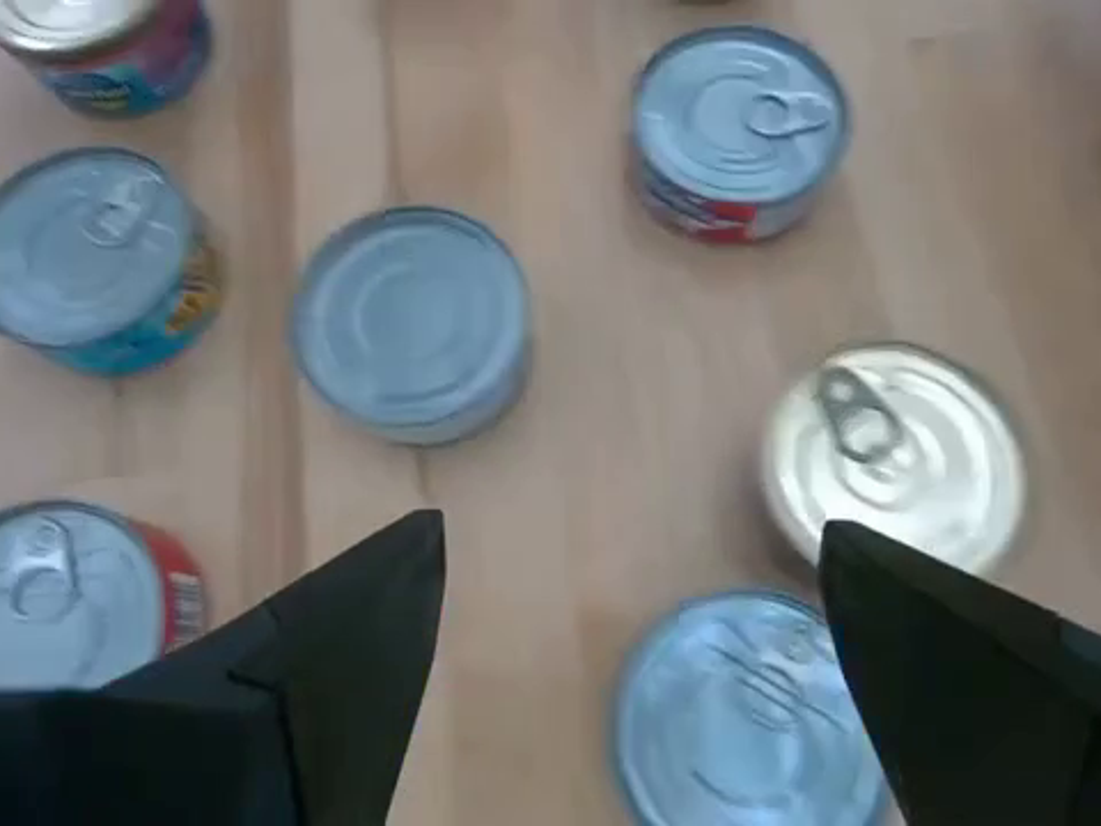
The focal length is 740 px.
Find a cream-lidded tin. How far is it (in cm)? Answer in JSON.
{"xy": [895, 462], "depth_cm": 23.7}
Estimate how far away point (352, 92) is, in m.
0.336
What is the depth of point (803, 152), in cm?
28.6
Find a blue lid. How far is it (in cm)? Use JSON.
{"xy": [751, 698], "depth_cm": 22.6}
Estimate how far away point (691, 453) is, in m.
0.281
